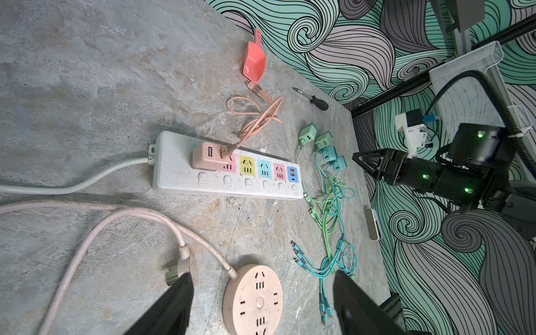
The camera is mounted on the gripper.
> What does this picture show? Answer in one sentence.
A wrist camera looks down at a grey surface with a white power strip, a round pink power strip, coiled charging cables, plug adapters, a small red dustpan-like scoop and a screwdriver, with another black robot arm in front of a swirl-patterned backdrop.
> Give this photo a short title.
Robot workspace with chargers and cables
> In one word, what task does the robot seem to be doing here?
Plugging
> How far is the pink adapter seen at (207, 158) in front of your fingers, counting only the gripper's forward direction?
Approx. 16.6 centimetres.
